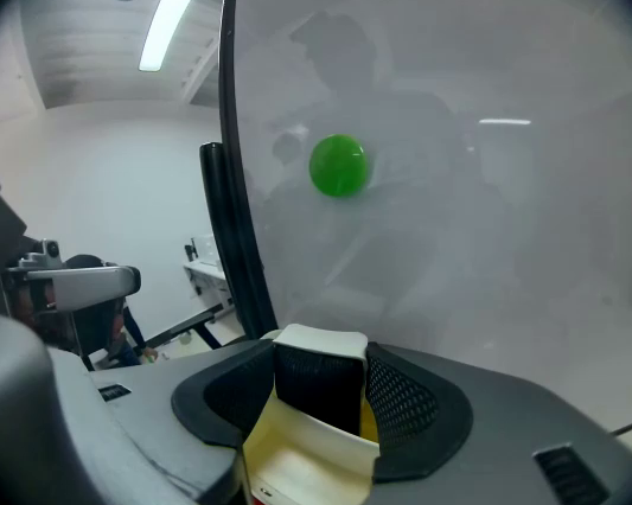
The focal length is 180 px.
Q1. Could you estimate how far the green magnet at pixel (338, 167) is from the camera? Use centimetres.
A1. About 7.8 centimetres.

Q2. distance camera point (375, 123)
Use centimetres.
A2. About 7.2 centimetres.

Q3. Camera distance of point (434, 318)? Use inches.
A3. About 3.2 inches.

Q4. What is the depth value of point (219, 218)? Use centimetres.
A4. About 13.5 centimetres.

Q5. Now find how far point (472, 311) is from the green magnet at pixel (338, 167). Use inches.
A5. About 3.9 inches.

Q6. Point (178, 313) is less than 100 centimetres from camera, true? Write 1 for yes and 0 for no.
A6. 0

